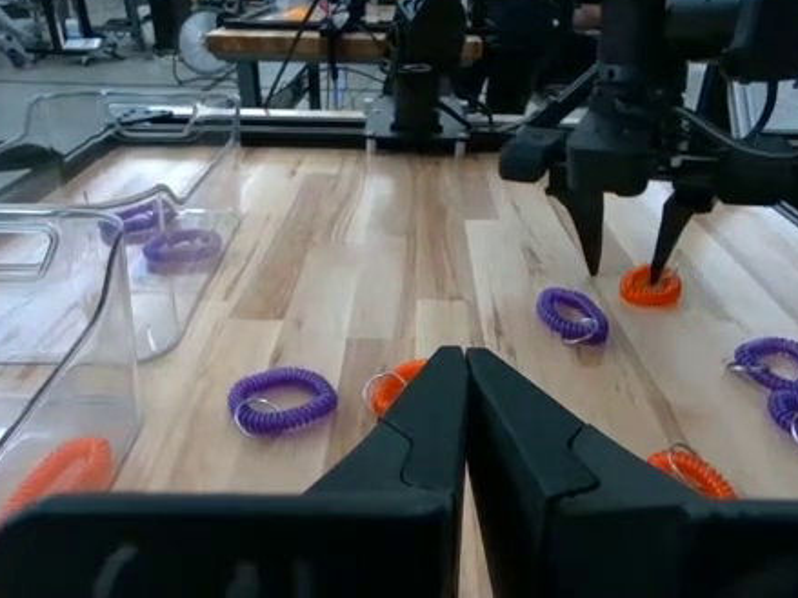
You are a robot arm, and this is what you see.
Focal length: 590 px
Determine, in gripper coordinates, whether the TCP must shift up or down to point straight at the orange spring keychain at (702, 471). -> down
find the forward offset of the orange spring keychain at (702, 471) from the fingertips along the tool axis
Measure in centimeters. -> 12.6 centimeters
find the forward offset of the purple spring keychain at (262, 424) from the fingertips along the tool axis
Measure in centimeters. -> 15.4 centimeters
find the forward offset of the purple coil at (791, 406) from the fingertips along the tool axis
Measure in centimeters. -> 17.9 centimeters
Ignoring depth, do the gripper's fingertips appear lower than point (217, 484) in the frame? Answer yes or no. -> no
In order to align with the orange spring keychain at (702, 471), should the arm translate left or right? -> right
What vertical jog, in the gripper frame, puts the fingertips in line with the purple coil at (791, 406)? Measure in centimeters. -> down: 11.9 centimeters
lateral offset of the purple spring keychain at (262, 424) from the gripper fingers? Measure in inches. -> left: 3.5 inches
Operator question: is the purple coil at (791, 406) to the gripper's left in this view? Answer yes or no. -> no
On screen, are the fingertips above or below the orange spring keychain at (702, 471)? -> above
